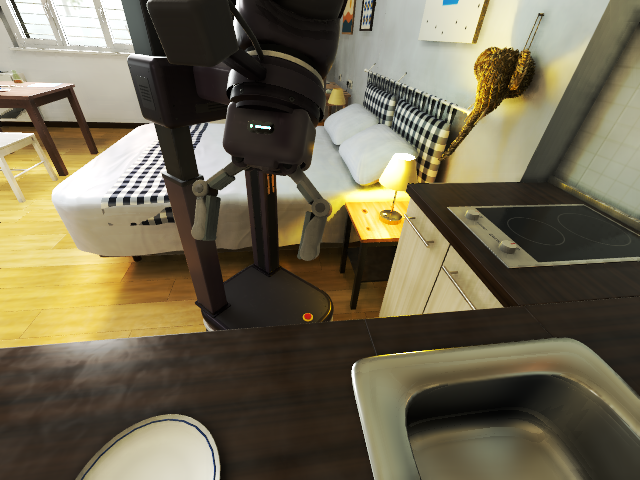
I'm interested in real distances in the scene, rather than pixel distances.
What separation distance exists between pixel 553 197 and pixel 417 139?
0.836 metres

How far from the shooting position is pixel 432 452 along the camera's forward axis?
49.7cm

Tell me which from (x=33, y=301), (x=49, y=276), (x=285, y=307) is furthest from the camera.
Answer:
(x=49, y=276)

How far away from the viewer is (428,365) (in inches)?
18.34

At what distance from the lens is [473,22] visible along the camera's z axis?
1.319 m

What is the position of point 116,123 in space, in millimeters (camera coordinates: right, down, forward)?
(-3061, -1752, 4309)

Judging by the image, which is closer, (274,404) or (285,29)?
(285,29)

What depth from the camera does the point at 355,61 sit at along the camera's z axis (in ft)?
10.692

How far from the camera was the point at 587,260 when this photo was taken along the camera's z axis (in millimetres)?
721

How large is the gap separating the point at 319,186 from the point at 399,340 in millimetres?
1349

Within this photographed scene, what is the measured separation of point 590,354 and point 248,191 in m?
1.213

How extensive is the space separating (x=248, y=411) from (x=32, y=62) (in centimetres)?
562.1

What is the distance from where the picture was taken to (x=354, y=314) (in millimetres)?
1689

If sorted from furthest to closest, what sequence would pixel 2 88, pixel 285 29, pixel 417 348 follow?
pixel 2 88 > pixel 417 348 > pixel 285 29

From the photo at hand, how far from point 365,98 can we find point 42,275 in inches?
108.83

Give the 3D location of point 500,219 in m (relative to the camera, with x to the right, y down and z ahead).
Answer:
(0.546, -0.062, 0.867)

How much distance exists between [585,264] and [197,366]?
0.903m

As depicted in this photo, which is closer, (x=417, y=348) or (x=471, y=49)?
(x=417, y=348)

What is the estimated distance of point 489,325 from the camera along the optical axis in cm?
54.2

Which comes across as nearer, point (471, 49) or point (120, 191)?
point (471, 49)

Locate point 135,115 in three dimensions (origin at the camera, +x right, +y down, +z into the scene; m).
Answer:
(-2.765, -1.866, 4.294)

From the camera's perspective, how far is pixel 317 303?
138.8 cm

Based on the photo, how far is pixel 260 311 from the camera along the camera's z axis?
1330 millimetres
